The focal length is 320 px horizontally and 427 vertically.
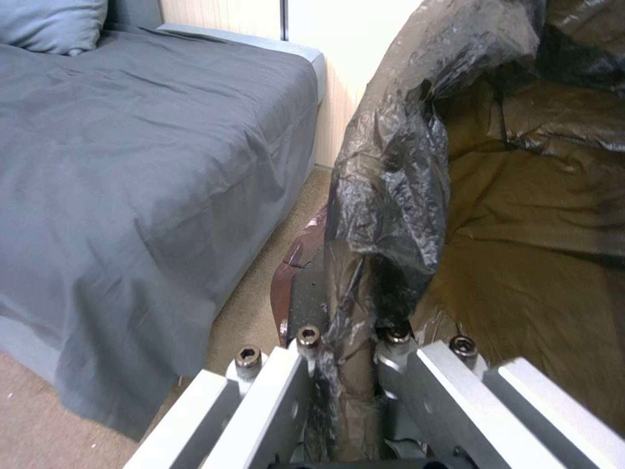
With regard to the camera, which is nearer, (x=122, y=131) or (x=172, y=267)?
(x=172, y=267)

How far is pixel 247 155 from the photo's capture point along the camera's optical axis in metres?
0.54

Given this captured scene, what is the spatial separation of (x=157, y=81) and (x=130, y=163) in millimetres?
269

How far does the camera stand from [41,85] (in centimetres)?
59.7

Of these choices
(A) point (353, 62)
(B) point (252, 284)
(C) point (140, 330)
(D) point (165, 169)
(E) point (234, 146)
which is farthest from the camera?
(A) point (353, 62)

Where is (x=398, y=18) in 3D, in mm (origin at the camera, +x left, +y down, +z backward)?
(-217, -410, -782)

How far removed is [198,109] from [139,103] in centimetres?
10.7

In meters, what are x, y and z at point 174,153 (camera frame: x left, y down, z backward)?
(0.198, -0.094, -0.461)

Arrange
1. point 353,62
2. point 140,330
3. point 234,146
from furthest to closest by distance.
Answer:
point 353,62
point 234,146
point 140,330

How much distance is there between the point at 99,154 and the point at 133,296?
0.650 ft

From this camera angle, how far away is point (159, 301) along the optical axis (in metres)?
0.37

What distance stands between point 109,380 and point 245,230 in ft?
0.91

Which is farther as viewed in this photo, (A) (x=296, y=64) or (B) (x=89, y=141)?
(A) (x=296, y=64)

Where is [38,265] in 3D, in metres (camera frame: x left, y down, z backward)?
(0.275, 0.019, -0.321)

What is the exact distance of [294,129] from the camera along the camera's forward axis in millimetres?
699

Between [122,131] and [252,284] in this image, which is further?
[252,284]

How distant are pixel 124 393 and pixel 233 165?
281 mm

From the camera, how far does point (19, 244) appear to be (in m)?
0.33

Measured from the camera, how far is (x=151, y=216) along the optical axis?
0.38 m

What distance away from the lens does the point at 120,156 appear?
445mm

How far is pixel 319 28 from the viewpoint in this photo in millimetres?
846

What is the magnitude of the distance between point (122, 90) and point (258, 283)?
389 mm

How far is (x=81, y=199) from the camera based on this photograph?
0.38m
